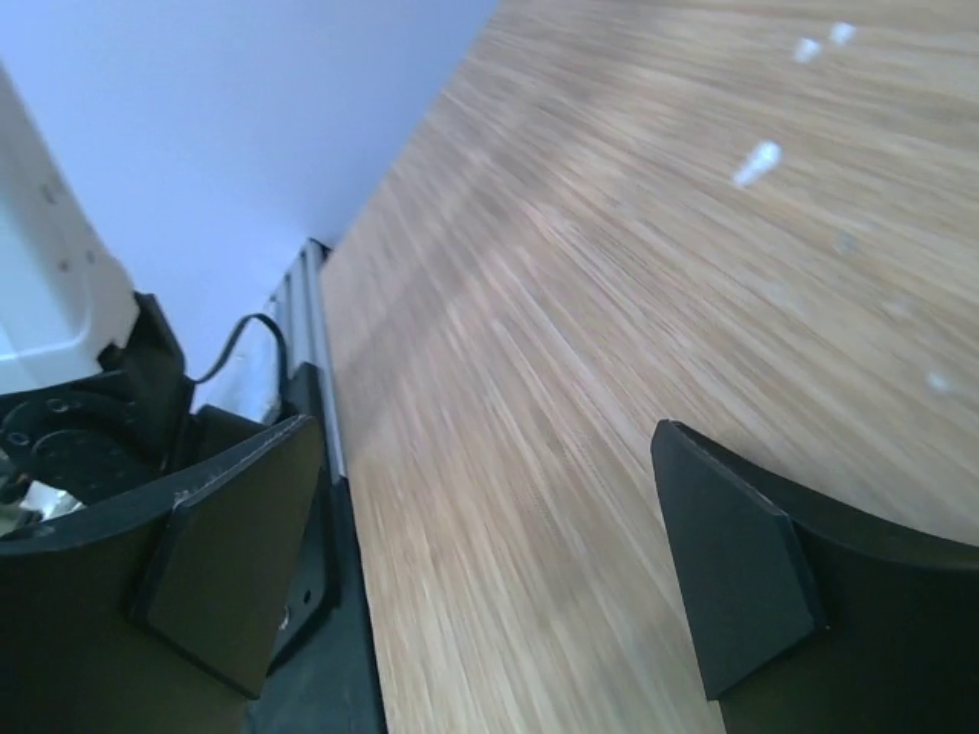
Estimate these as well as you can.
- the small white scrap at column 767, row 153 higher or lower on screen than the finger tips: higher
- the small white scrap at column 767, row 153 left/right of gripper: right
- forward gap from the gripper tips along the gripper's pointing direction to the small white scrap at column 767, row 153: 82mm
